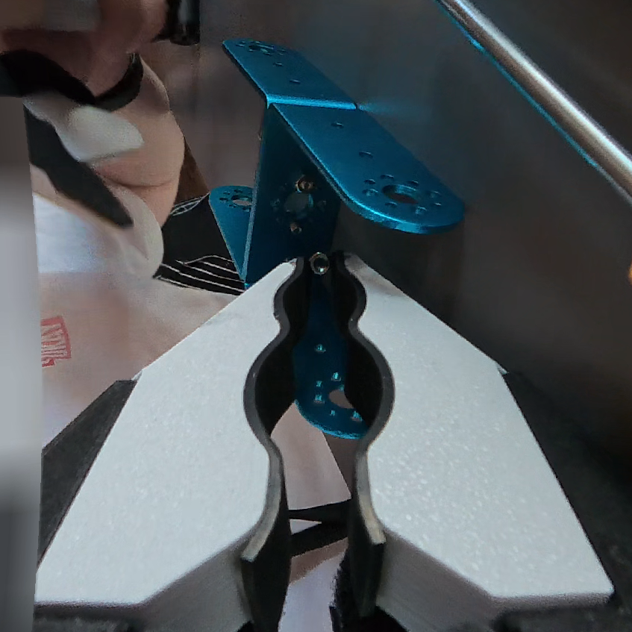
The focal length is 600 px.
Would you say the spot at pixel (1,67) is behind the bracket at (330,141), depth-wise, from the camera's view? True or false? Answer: true
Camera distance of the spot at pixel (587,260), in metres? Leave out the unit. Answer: 0.091
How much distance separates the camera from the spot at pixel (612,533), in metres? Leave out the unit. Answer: 0.071
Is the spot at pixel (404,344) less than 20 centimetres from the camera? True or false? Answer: true
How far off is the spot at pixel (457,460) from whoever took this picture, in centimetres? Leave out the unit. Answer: 8.0
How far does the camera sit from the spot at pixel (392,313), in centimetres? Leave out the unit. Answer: 11.1
